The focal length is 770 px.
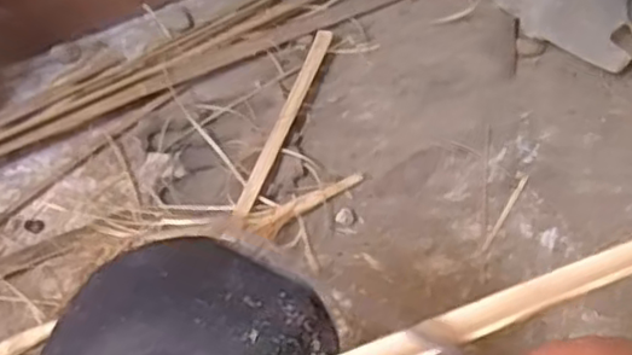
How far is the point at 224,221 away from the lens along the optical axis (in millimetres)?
943

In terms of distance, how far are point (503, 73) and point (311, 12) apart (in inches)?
11.48

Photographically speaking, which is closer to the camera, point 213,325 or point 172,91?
point 213,325

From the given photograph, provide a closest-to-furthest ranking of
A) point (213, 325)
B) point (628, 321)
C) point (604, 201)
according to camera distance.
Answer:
point (213, 325)
point (628, 321)
point (604, 201)

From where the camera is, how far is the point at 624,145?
95.3 centimetres

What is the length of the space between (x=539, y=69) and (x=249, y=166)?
418 mm

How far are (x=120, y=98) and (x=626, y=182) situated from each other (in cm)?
66.2

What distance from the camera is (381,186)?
0.969m

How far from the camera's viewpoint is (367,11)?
3.707ft

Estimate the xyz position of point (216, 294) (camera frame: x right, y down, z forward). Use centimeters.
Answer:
(-5.3, 6.6, 45.7)

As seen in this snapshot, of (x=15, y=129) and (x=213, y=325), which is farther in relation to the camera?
(x=15, y=129)

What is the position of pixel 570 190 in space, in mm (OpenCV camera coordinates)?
(320, 16, 928)

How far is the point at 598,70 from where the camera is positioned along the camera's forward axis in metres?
1.031

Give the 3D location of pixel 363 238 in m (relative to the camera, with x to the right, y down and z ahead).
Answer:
(0.059, 0.073, 0.928)

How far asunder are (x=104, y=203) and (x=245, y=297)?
23.36 inches

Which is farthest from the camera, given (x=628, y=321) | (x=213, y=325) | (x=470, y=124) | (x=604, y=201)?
(x=470, y=124)

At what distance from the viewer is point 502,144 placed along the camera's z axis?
0.980 m

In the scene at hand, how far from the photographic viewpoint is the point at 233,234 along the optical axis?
0.930m

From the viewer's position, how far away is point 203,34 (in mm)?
1134

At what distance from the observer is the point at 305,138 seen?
1.017 m

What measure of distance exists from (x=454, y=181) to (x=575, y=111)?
20.2 cm

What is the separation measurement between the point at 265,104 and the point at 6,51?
341mm

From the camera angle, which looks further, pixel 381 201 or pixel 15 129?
pixel 15 129
